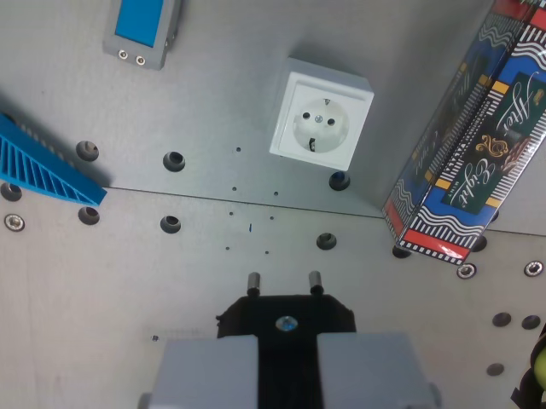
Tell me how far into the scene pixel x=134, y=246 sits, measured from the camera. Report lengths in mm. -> I'd say 468 mm.
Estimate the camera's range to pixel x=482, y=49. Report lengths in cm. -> It's 36.5 cm away.
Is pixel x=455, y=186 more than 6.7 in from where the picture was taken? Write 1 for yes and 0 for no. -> 1
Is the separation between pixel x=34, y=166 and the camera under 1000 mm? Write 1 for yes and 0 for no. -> 1
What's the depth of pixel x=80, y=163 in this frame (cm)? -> The camera is 43.2 cm from pixel x=80, y=163.
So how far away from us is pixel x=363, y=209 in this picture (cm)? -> About 45.2 cm from the camera.
